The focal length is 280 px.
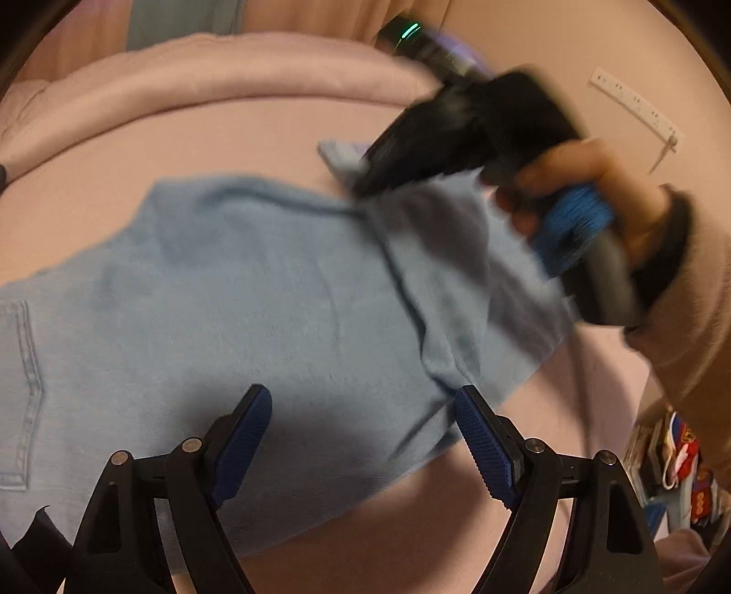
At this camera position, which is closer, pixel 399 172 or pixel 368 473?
pixel 368 473

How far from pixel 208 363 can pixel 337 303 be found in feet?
0.22

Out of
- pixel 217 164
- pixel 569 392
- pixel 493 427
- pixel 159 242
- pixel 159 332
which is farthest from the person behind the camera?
pixel 217 164

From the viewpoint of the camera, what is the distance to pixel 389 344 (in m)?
0.14

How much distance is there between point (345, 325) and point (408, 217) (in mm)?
98

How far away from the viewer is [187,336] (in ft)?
0.35

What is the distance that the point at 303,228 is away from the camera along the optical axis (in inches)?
6.36

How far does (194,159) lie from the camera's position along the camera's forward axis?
0.19m

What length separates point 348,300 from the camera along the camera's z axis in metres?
0.14

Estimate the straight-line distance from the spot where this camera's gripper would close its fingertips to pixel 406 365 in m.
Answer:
0.02

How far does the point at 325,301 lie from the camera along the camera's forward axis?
5.39 inches

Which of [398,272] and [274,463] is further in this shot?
[398,272]

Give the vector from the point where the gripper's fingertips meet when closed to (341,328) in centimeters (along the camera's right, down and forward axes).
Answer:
(-1.0, -2.7, 0.1)

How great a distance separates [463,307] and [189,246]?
159 mm

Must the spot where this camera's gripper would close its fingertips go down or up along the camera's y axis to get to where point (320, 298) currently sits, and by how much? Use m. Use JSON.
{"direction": "up", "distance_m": 0.041}

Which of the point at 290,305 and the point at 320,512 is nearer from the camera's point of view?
the point at 320,512

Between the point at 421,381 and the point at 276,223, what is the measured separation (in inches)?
4.75

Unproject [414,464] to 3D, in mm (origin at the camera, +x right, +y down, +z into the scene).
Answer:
(21, 64, 104)

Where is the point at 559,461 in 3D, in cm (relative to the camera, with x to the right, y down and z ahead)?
(5.6, 4.3, 5.8)

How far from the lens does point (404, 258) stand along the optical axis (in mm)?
165

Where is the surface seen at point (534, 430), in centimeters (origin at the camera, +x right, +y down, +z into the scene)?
(9.7, 6.8, 12.9)

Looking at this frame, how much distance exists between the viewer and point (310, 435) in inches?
3.98

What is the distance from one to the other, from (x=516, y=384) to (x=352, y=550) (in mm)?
125

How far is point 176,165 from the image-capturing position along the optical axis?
178mm

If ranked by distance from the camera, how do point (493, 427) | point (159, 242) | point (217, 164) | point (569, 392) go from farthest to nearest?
point (217, 164)
point (569, 392)
point (159, 242)
point (493, 427)

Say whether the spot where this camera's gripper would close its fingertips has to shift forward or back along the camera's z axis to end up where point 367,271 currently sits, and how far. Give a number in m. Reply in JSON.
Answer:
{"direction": "forward", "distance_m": 0.027}

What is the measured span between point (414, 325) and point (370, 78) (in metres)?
0.49
